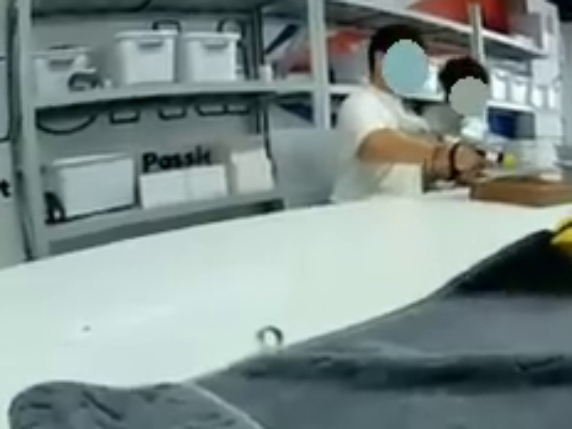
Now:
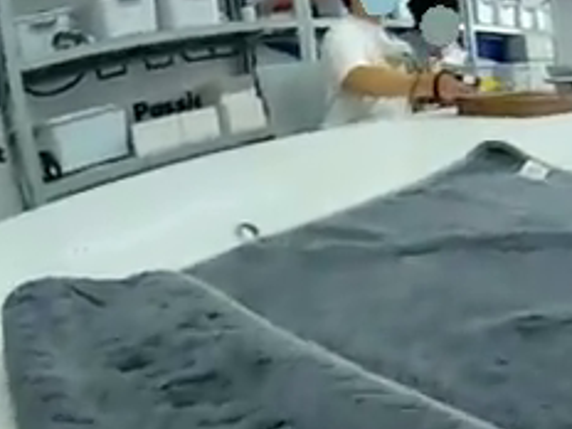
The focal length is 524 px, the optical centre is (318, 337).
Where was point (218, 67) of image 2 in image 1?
[230, 124]
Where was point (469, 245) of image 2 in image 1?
[505, 374]
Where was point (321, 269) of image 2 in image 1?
[355, 394]
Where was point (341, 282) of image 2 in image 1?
[378, 413]
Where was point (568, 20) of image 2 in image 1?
out of view
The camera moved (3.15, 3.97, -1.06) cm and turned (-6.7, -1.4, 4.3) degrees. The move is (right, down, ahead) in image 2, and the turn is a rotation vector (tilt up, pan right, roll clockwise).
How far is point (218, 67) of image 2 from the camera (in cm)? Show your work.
Same point in image 1: (230, 124)
Lens distortion: too large to triangulate
Depth by eye ~ 281.5 cm
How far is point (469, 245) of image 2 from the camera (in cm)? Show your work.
Same point in image 1: (505, 374)
Lens distortion: too large to triangulate
Depth by eye ~ 35.1 cm
